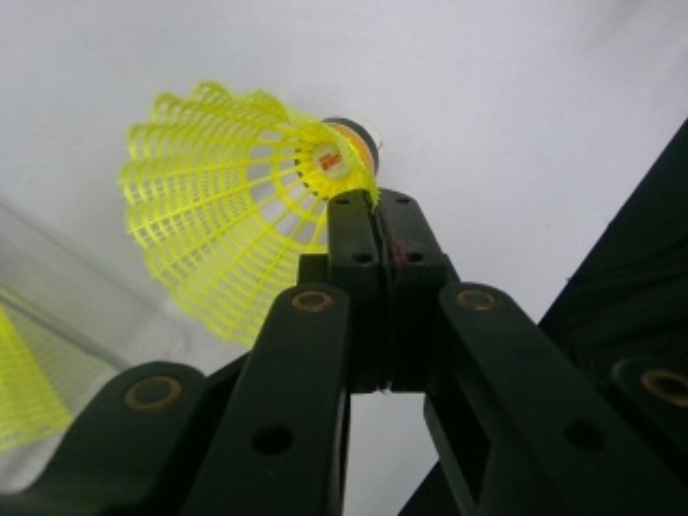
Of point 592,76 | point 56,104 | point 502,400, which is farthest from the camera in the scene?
point 592,76

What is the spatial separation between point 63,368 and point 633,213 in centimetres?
34.4

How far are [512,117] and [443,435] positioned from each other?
18.0cm

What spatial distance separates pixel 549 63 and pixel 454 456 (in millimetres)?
208

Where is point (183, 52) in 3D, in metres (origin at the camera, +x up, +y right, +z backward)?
(0.079, -0.061, -0.177)

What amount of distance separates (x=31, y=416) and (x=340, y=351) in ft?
0.408

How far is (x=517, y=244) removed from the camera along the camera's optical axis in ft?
0.745

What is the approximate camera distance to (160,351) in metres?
0.186

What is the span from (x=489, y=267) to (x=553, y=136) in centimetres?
7.2

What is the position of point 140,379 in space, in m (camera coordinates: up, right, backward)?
(-0.016, -0.027, -0.062)

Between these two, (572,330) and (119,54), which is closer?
(119,54)

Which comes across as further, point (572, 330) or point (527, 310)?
point (572, 330)

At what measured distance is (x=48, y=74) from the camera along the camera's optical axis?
0.542 ft

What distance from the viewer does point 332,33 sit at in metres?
0.192

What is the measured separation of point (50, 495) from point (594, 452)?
0.184 feet

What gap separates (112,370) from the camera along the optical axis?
18.2 centimetres

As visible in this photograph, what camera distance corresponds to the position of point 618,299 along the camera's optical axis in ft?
1.071

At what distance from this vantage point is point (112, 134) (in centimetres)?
17.3

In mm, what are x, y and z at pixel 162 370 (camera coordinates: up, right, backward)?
(-15, -25, -64)

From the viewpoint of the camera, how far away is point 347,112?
19.7 cm

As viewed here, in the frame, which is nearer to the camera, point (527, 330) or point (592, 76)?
point (527, 330)

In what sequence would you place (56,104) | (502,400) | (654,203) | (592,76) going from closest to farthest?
(502,400) → (56,104) → (592,76) → (654,203)

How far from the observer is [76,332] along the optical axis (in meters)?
0.177
